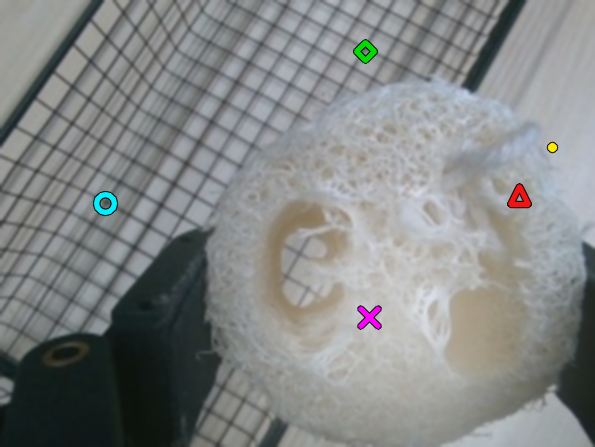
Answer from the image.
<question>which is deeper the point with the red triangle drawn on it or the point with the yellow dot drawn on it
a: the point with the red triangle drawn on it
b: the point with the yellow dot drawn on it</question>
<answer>b: the point with the yellow dot drawn on it</answer>
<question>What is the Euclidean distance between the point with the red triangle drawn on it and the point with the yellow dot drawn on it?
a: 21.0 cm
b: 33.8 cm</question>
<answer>a: 21.0 cm</answer>
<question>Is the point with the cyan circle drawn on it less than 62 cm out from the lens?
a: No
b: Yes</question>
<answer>b: Yes</answer>
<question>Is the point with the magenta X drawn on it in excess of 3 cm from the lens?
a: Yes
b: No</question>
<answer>a: Yes</answer>
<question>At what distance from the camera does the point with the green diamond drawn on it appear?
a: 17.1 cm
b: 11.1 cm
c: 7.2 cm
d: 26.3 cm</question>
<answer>d: 26.3 cm</answer>
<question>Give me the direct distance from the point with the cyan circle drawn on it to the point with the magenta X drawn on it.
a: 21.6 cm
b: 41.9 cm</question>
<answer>a: 21.6 cm</answer>
